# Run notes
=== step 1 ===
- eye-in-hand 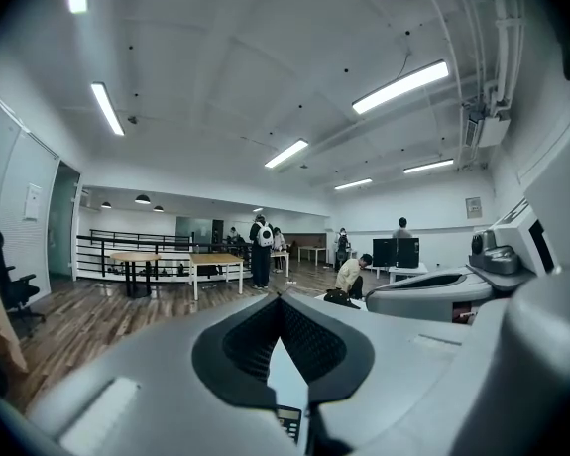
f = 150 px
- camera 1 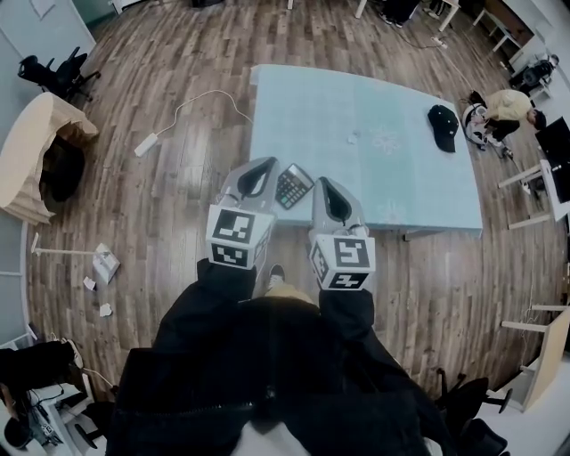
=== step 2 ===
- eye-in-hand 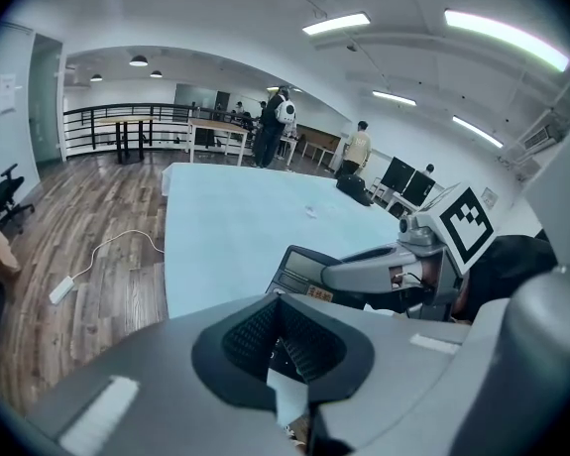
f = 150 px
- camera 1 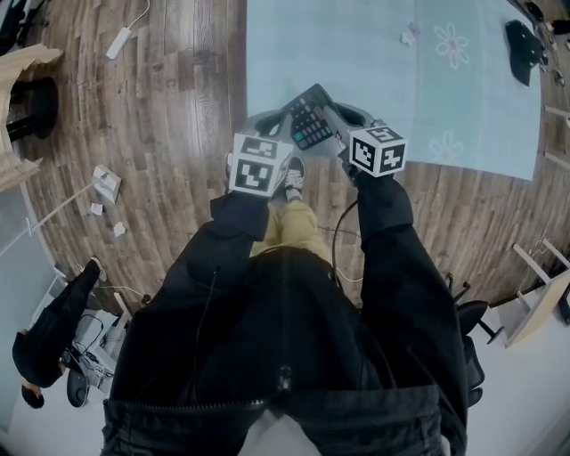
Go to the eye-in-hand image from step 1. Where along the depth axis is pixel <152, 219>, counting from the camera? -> 4.99m.
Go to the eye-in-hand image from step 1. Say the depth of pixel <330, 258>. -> 5.99m.
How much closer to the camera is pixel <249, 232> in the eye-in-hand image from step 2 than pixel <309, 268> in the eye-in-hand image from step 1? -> 5.07m.
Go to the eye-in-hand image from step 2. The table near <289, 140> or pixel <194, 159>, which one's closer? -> Pixel <194, 159>.
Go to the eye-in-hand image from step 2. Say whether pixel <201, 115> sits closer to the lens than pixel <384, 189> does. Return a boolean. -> True
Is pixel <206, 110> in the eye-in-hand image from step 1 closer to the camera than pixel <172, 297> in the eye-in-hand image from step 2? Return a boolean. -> False
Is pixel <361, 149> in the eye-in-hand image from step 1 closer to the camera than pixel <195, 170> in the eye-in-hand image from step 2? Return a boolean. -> False
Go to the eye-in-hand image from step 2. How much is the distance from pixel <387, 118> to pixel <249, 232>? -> 5.87m.
